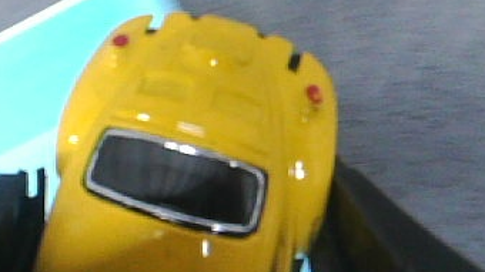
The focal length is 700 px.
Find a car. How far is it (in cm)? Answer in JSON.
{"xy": [196, 147], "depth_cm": 10.1}
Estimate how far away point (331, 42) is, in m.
0.349
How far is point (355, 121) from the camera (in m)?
0.335
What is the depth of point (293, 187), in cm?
10.7
